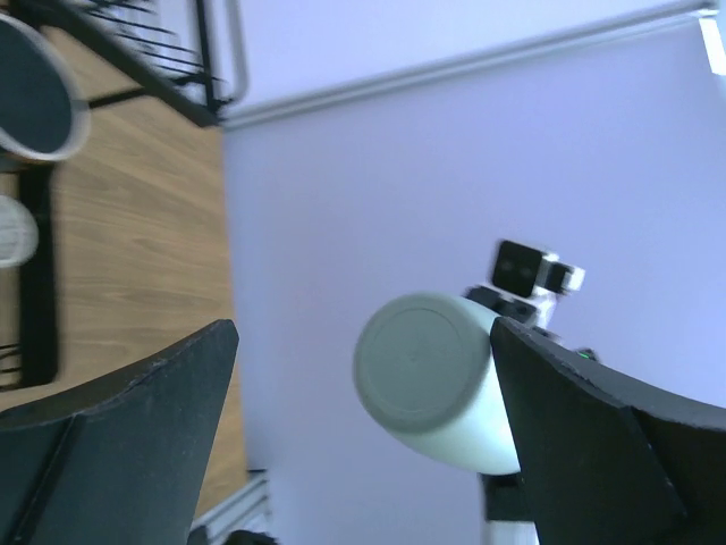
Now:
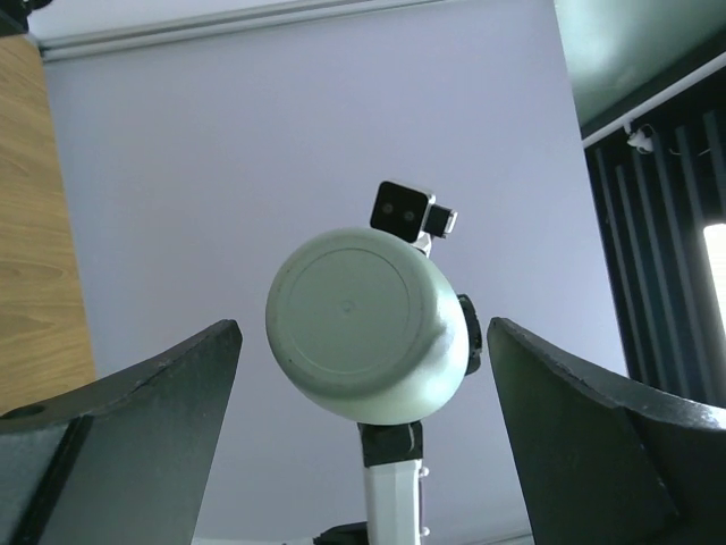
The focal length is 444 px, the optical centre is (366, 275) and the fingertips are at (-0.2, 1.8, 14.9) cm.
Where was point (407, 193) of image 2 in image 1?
[524, 251]
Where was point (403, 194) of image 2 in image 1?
[520, 252]
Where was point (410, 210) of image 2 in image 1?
[527, 267]
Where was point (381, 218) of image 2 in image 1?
[501, 275]
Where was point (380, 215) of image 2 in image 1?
[500, 271]
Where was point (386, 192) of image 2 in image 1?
[505, 250]
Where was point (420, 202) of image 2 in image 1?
[535, 259]
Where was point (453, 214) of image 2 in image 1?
[573, 270]
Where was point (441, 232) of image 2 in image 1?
[559, 288]
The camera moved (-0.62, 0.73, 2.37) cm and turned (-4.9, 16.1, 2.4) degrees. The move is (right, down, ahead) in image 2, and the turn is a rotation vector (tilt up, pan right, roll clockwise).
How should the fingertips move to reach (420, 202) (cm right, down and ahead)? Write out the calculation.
Same point in image 1: (535, 259)
Lens distortion: too large to triangulate
Depth ~ 34.0 cm
Right of the camera = (x - centre x) * depth / focal length = (420 - 366) * 34.0 / 444 = 4.1 cm
Down from the camera = (y - centre y) * depth / focal length = (202 - 275) * 34.0 / 444 = -5.6 cm
Offset = (right, down, depth) - fingertips = (4.1, -5.6, 34.0) - (-0.2, 1.8, 14.9) = (4.3, -7.4, 19.1) cm
Between the fingers? no
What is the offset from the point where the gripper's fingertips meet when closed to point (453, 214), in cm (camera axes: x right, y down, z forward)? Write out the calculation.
Same point in image 1: (573, 270)
Lens distortion: small, but the point shifts too little to triangulate reliably
Depth ~ 35.0 cm
Right of the camera = (x - centre x) * depth / focal length = (453 - 366) * 35.0 / 444 = 6.9 cm
Down from the camera = (y - centre y) * depth / focal length = (214 - 275) * 35.0 / 444 = -4.8 cm
Offset = (right, down, depth) - fingertips = (6.9, -4.8, 35.0) - (-0.2, 1.8, 14.9) = (7.1, -6.6, 20.1) cm
Between the fingers? no
